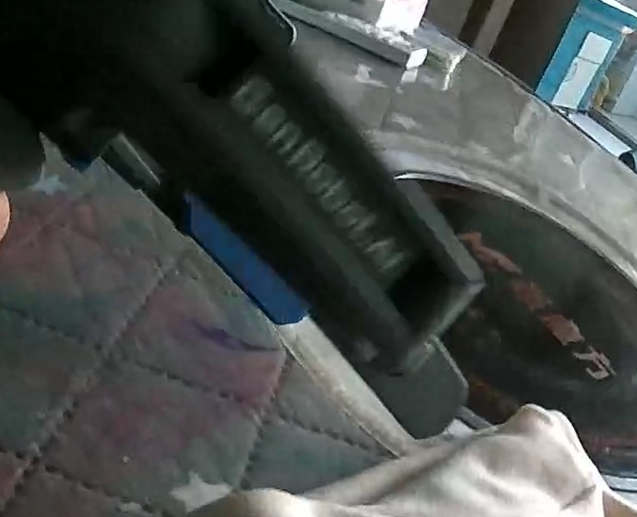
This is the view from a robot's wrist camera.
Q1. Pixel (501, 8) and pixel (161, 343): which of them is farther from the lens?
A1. pixel (501, 8)

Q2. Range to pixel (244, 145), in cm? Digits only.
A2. 9.4

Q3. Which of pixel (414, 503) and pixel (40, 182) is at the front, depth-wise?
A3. pixel (414, 503)

